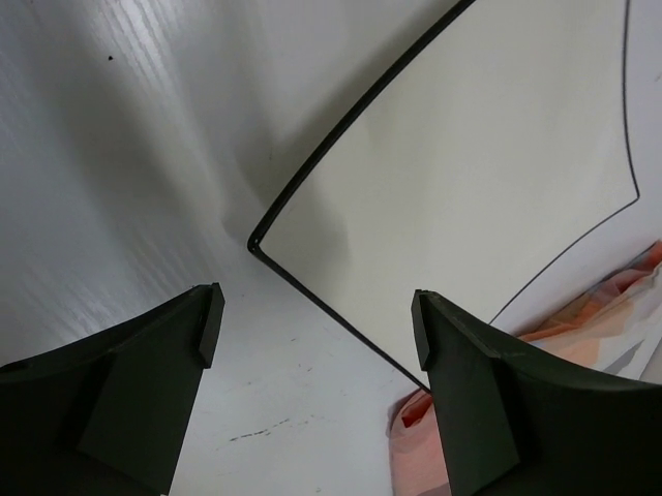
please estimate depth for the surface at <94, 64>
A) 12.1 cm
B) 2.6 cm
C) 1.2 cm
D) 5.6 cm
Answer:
A
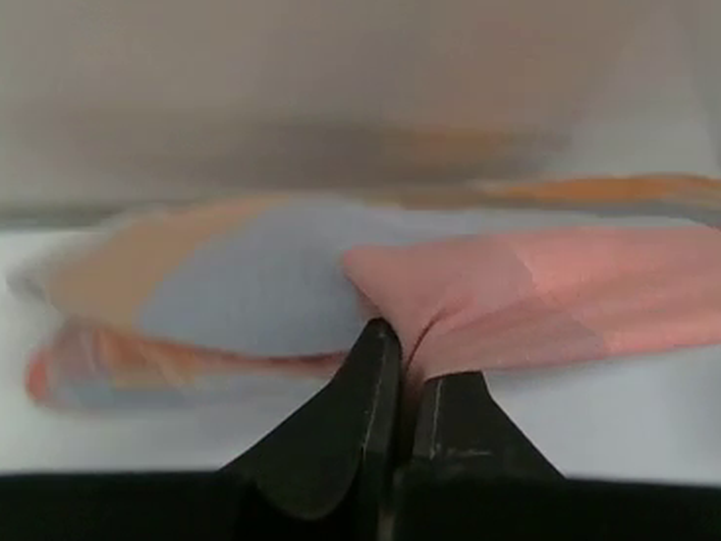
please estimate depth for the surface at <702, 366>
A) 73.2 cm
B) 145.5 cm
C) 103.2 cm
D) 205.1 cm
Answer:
A
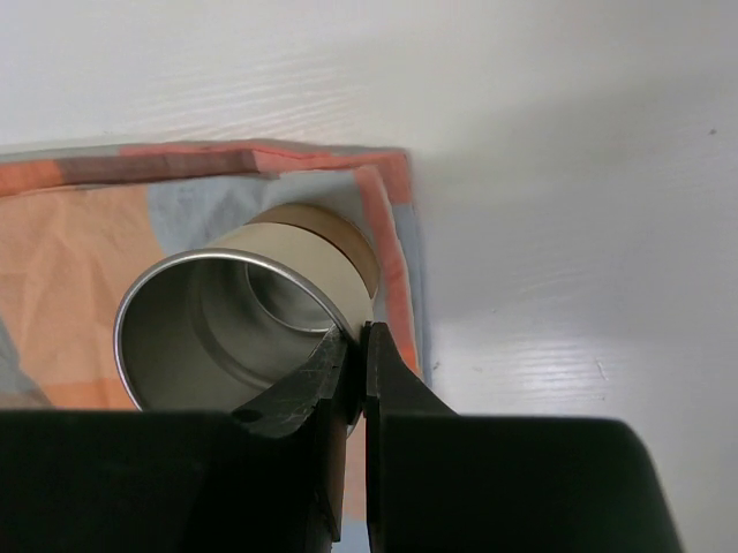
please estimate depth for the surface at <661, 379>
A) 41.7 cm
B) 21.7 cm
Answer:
B
